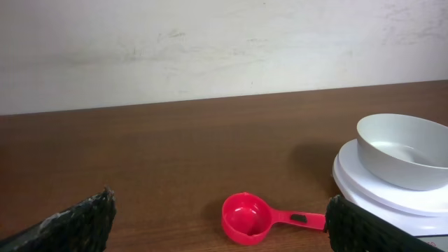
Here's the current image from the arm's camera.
Prompt: how far to strafe and how far to raise or lower to aim at the red scoop
No need to be exact. Reply in plain English.
Response: 0.03 meters to the right and 0.15 meters down, then it's aligned.

Prompt: Relative distance to fingertips: is the white bowl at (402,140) or the scale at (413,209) closer? Answer in a sentence.
Response: That's the scale.

Prompt: Ignoring left-right and up-down, how far ahead of the fingers along the tool axis is the red scoop? No need to be exact. Tell me briefly.
Response: 0.13 meters forward.

